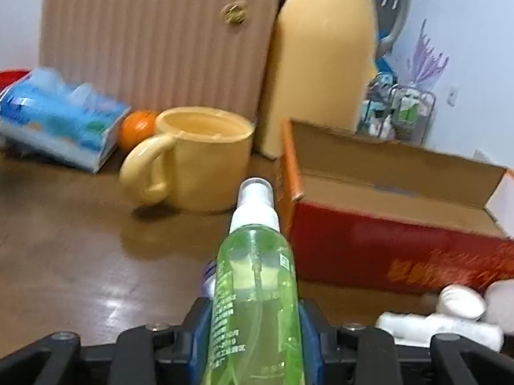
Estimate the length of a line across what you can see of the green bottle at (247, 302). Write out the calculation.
Real span ≈ 2.7 cm
Edge pixels: (213, 302), (297, 302)
Span in the image = 297 - 213 = 84 px
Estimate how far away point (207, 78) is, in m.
0.518
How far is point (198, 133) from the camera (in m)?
0.462
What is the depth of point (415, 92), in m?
2.002
